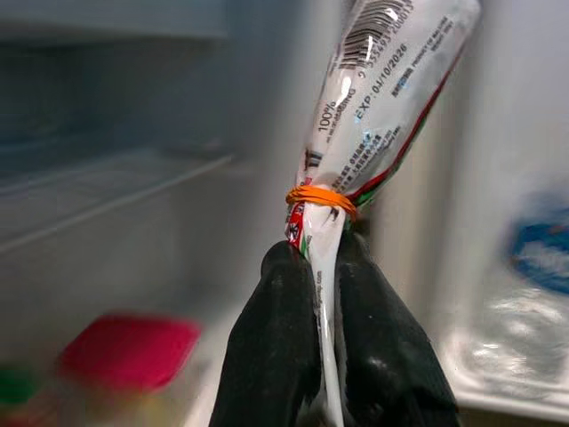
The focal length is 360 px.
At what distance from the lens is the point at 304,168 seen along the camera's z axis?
0.090m

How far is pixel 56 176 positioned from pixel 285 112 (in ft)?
0.686

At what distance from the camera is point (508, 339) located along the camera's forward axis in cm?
27.3

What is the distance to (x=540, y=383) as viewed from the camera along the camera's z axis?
0.290m

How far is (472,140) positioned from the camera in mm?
263

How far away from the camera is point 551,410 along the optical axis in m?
0.276

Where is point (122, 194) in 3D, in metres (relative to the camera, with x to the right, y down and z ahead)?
(-0.128, -0.016, 0.281)

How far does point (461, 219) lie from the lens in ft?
0.890

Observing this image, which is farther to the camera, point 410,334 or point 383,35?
point 383,35

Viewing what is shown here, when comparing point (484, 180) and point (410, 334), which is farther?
point (484, 180)

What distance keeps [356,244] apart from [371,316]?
2.1 cm

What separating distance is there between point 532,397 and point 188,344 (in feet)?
0.897

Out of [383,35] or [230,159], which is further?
[230,159]

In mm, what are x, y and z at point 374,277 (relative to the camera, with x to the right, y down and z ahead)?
(17, 12, 70)

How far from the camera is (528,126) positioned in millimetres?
247

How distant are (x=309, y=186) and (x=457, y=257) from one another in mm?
229

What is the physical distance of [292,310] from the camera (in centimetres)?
6.4

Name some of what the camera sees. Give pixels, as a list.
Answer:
- red-lidded container (124,349)
